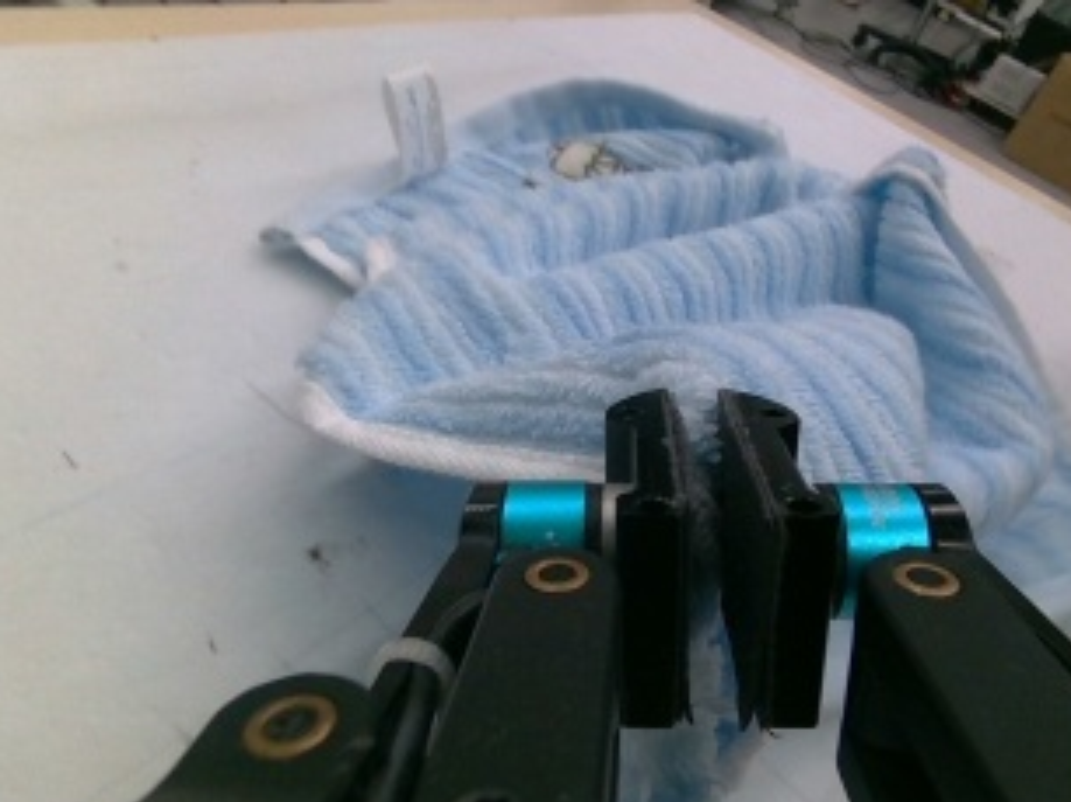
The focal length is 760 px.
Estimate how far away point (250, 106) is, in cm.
29.1
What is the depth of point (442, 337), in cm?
19.1
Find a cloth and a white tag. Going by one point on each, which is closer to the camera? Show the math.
Cloth: at (687, 267), depth ≈ 22.0 cm
White tag: at (411, 92), depth ≈ 25.2 cm
Compare the depths: 22.0 < 25.2
Closer to the camera: cloth
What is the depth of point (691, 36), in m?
0.527
